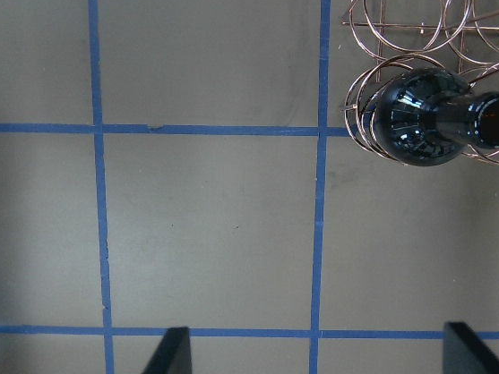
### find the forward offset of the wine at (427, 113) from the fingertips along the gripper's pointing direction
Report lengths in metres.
Approx. 0.111 m

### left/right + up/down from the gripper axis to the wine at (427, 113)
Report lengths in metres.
Right 0.079 m / up 0.092 m

